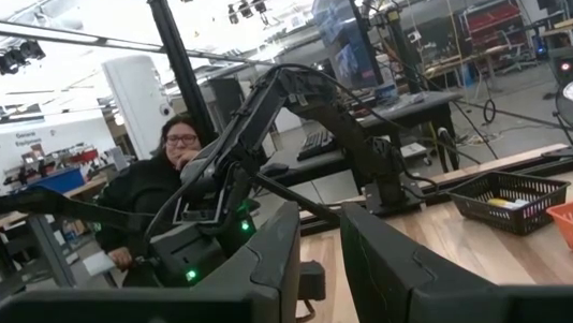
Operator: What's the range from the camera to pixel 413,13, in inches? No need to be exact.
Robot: 166 in
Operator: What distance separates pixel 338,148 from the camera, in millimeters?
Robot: 1293 mm
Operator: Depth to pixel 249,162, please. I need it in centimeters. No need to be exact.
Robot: 43 cm
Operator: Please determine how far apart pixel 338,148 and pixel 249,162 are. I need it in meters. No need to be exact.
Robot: 0.90 m
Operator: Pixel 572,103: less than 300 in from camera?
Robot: yes
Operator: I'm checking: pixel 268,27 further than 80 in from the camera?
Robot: yes
